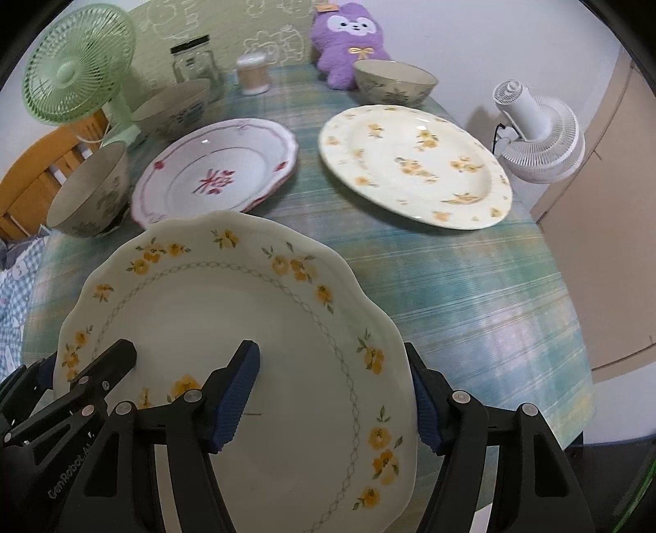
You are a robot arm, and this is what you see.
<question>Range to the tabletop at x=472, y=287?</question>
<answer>about 18.5 centimetres</answer>
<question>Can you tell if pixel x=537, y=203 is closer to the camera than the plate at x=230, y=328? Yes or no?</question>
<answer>no</answer>
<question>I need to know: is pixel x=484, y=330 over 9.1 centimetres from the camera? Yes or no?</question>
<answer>yes</answer>
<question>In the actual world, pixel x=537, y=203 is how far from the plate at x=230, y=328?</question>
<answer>about 138.2 centimetres</answer>
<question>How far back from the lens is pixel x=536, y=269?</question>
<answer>about 19.3 centimetres</answer>
